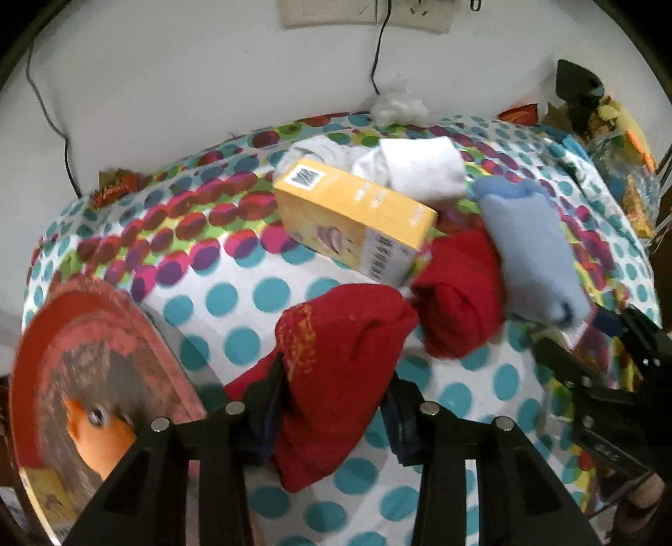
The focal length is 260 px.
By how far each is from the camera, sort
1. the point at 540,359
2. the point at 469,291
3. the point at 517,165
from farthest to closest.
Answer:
the point at 517,165 → the point at 540,359 → the point at 469,291

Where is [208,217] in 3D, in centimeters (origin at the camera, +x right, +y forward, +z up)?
(-10.0, 18.7, 5.9)

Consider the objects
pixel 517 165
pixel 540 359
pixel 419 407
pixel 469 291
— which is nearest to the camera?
pixel 419 407

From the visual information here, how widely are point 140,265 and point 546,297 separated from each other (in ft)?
0.884

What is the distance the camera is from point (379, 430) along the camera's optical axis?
0.127m

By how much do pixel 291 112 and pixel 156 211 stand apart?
0.557 feet

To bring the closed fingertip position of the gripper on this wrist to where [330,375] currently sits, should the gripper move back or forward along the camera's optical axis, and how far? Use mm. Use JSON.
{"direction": "back", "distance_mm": 48}

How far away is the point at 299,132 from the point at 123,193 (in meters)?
0.210

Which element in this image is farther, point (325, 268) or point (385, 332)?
point (325, 268)

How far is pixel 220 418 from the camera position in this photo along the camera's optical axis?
0.067 metres

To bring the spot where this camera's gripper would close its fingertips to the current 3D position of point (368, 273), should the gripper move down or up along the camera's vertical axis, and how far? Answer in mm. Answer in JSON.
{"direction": "up", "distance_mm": 45}

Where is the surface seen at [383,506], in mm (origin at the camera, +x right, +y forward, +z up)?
(30, 107, -125)

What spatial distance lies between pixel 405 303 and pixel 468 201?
14.6cm

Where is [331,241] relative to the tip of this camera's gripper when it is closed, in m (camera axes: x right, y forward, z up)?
(0.000, 0.020, 0.063)

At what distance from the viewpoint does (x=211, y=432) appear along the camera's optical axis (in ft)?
0.199

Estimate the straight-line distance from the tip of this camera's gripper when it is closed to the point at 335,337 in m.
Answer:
0.050

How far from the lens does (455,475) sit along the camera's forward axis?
0.045 metres

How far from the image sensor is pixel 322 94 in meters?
0.212

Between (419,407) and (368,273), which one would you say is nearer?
(419,407)

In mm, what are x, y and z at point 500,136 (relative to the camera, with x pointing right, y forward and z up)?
(219, 238, 200)

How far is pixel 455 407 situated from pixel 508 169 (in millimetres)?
247

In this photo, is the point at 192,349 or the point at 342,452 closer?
the point at 342,452

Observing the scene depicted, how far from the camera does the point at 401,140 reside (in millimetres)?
146

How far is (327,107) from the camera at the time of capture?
0.751 feet

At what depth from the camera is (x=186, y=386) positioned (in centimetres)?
10.2

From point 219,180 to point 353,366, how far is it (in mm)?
204

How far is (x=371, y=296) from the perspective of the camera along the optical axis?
9.7cm
